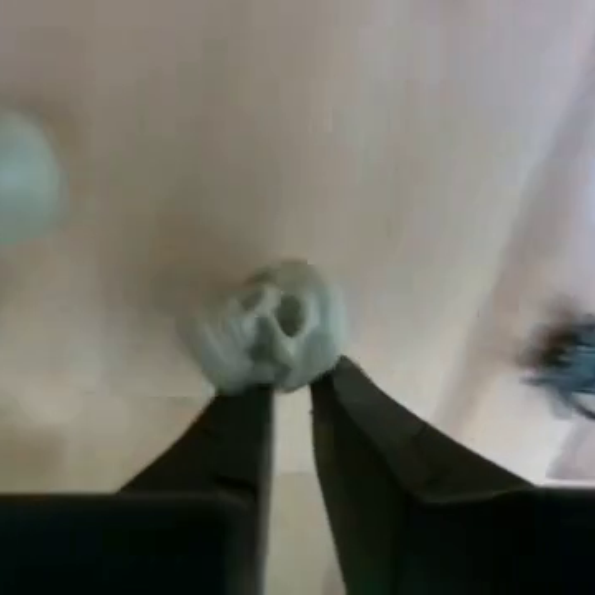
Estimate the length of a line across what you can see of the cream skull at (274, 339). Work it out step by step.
Actual size: about 2.3 cm
Endpoints: (239, 286), (305, 385)
Size in the image = sqrt((305 - 239)^2 + (385 - 286)^2) = 119 px
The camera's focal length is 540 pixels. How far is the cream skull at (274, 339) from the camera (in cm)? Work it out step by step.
Distance = focal length * actual size / size in the image = 540 * 2.3 / 119 = 10.4 cm
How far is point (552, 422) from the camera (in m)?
0.14
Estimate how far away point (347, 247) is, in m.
0.11
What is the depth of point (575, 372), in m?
0.13
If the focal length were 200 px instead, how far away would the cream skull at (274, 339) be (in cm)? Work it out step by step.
Distance = focal length * actual size / size in the image = 200 * 2.3 / 119 = 3.9 cm
